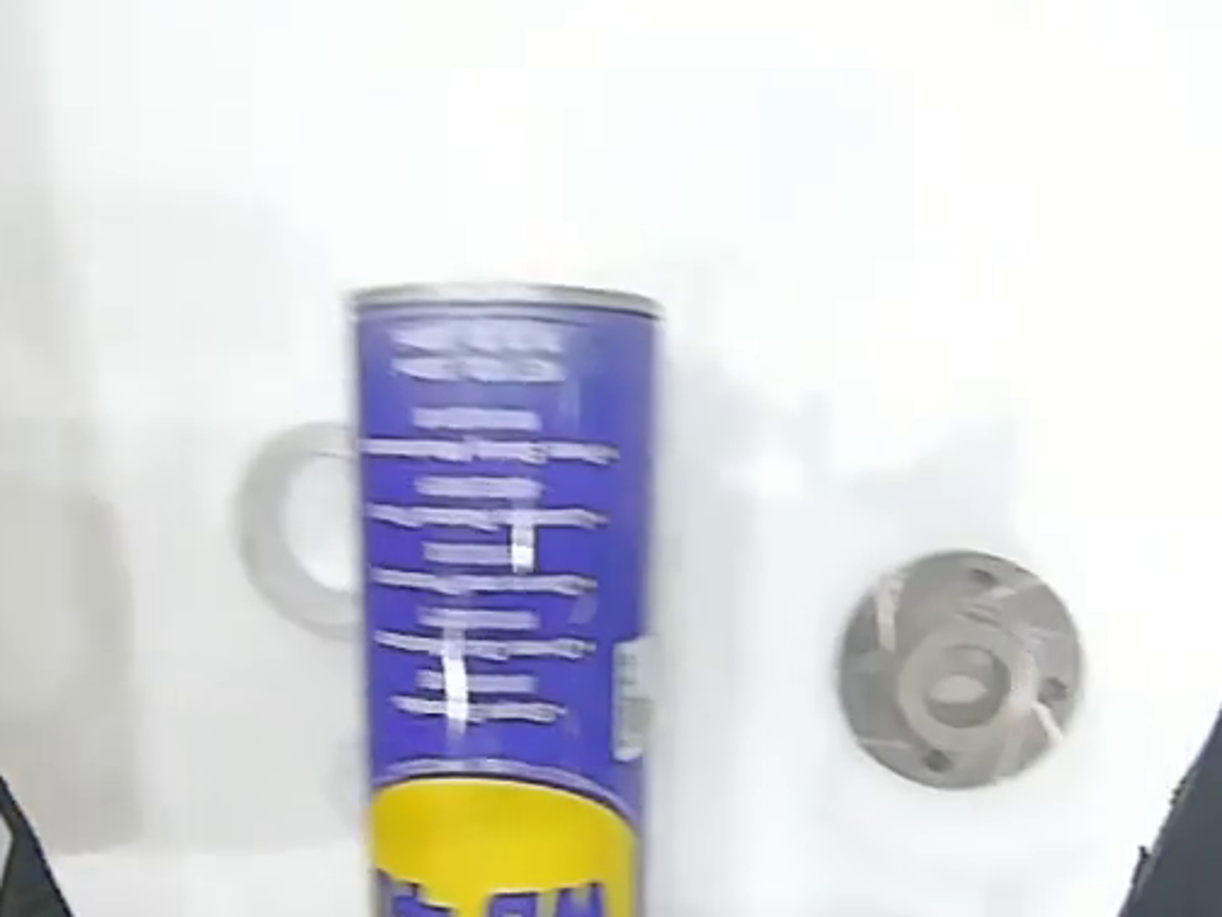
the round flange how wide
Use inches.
2.2

